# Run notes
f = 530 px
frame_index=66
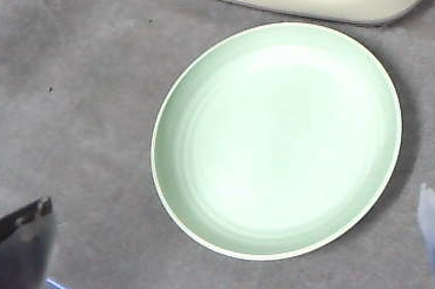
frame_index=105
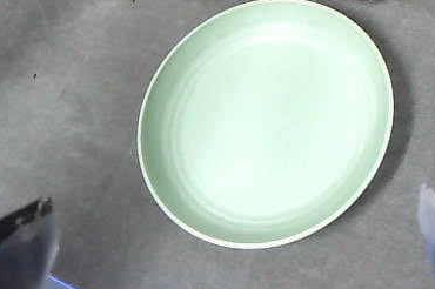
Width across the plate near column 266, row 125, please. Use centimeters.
19.4 centimeters
